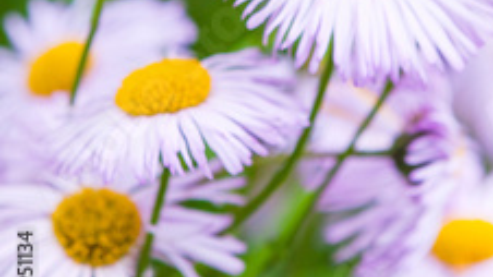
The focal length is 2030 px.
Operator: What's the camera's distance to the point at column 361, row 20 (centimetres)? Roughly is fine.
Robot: Roughly 27 centimetres.
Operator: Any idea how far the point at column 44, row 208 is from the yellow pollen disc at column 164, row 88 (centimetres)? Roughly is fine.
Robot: Roughly 3 centimetres.
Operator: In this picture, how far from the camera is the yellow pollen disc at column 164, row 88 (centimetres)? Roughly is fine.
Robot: Roughly 28 centimetres.
